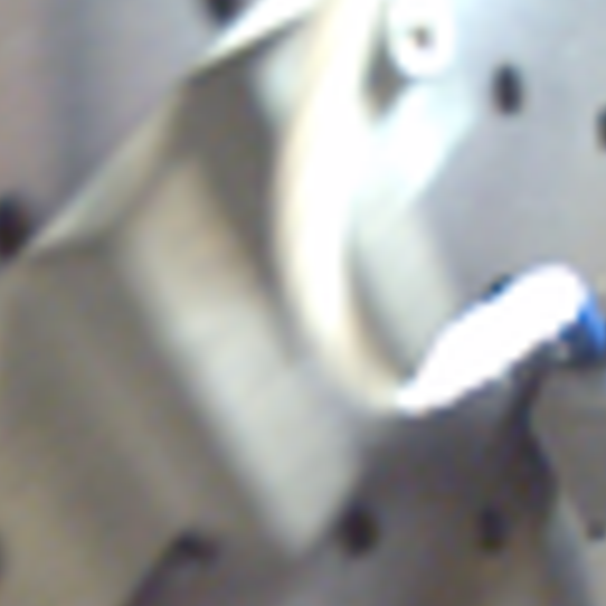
Please report the distance between the lens and point column 553, row 440. Roughly is fine. Spell it out. -> Thirteen centimetres.
Please report the distance between the lens and point column 288, row 374. Roughly is fine. Spell it out. -> Nine centimetres.
Please report the distance between the lens and point column 260, row 222. Roughly is fine. Spell it out. -> Nine centimetres.
Please report the distance between the lens and point column 213, row 222. Roughly is fine. Spell it out. -> Nine centimetres.
